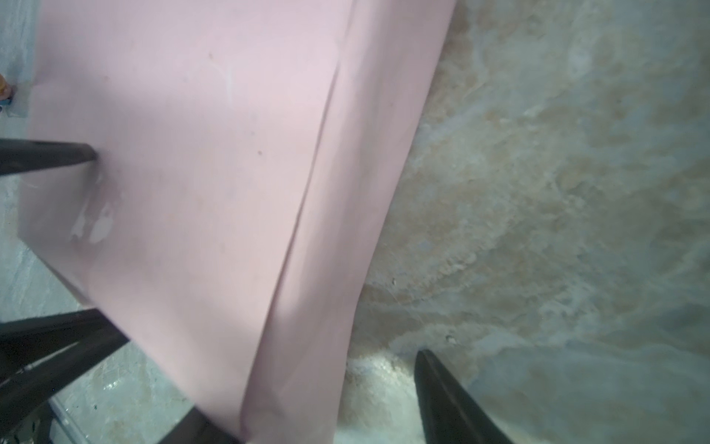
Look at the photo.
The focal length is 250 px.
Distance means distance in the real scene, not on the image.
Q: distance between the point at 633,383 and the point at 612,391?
0.7 centimeters
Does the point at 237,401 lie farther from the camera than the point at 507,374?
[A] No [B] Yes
A
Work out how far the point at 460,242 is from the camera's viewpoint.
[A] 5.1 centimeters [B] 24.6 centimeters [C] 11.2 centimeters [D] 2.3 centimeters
C
